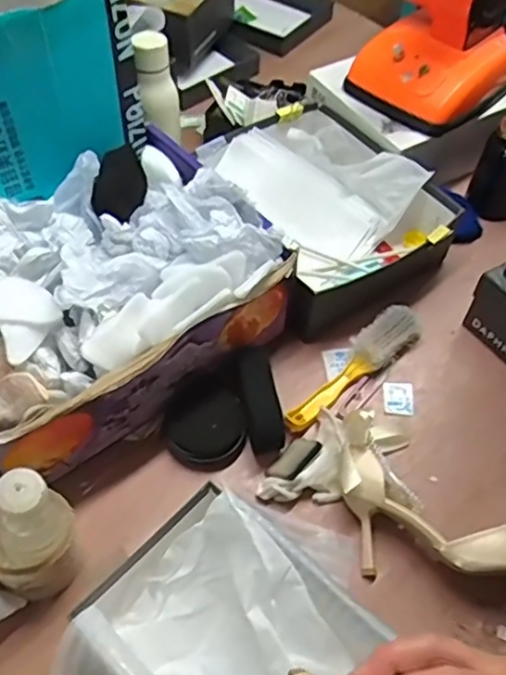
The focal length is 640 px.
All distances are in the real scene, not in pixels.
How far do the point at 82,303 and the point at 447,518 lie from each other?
44.8 centimetres

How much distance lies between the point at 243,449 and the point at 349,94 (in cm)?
55.7

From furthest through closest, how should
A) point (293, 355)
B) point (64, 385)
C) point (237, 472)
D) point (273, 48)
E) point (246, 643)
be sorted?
1. point (273, 48)
2. point (293, 355)
3. point (237, 472)
4. point (64, 385)
5. point (246, 643)

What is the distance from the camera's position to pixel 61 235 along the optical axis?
684 mm

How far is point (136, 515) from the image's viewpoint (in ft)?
2.229

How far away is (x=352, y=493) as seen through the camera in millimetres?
657

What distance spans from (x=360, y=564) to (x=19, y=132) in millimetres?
591

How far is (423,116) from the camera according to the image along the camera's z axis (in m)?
0.921

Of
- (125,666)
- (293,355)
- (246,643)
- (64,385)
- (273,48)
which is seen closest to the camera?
(125,666)

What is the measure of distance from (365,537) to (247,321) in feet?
0.886

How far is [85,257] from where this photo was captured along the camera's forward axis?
678 millimetres

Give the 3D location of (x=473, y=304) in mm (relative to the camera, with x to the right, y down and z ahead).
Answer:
(283, -42, 829)

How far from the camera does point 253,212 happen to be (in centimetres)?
74.3

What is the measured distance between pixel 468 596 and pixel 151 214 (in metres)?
0.522

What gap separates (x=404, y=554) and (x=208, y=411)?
10.30 inches

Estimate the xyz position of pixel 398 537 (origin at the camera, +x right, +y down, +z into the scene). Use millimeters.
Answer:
(154, 211, 670)

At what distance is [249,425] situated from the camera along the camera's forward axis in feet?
2.391

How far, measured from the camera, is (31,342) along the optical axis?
63.4 cm

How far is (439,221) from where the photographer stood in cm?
83.3

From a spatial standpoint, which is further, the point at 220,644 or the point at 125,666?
the point at 220,644

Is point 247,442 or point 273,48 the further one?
point 273,48

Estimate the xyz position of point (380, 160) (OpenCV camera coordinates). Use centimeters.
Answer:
(17.6, -24.4, 89.6)

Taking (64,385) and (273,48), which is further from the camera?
(273,48)
